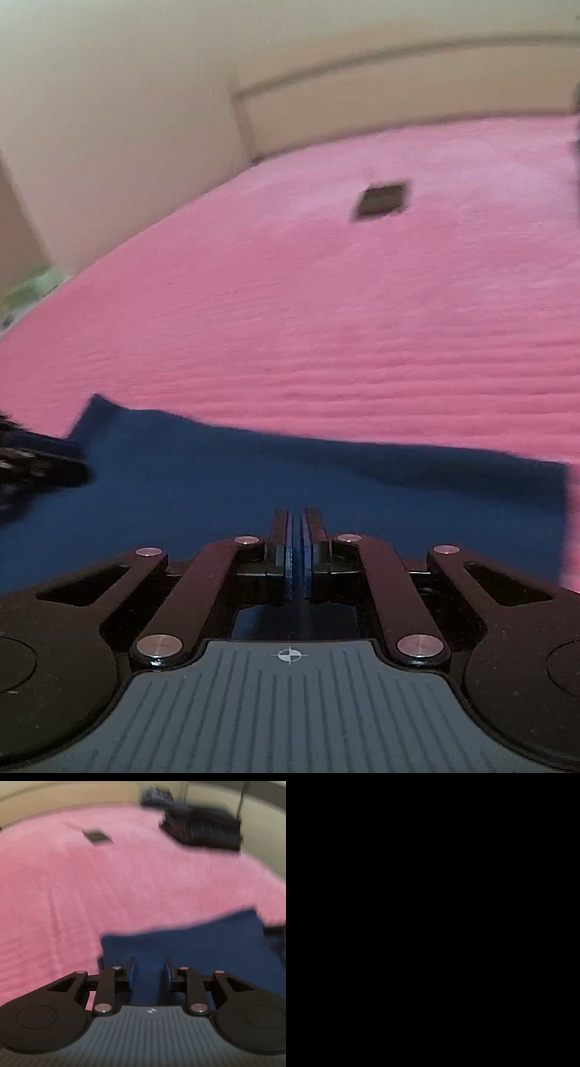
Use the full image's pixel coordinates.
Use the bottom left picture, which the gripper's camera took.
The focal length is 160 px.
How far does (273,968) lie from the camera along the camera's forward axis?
0.653 ft

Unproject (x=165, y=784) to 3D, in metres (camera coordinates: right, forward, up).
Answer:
(0.272, 1.596, 1.923)

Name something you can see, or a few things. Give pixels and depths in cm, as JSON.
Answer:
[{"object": "pink bed", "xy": [88, 886], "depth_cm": 32.0}]

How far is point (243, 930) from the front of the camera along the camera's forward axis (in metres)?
0.26

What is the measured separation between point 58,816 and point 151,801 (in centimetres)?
121.9

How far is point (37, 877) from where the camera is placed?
1.095 feet

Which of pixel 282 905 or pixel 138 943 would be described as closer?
pixel 138 943

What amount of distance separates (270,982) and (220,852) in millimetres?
555

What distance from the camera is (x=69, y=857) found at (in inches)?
16.31

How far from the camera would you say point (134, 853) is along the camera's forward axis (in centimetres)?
45.3

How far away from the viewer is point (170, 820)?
0.60 meters

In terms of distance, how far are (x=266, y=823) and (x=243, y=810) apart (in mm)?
333

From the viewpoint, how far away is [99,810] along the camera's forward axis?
985 millimetres

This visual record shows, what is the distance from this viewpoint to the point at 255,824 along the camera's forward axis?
1166 millimetres

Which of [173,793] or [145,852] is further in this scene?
[173,793]

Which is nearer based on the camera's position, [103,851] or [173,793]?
[103,851]

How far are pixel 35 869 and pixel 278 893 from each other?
77.3 cm

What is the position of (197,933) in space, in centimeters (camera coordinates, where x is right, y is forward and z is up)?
(7.8, 22.6, -1.4)
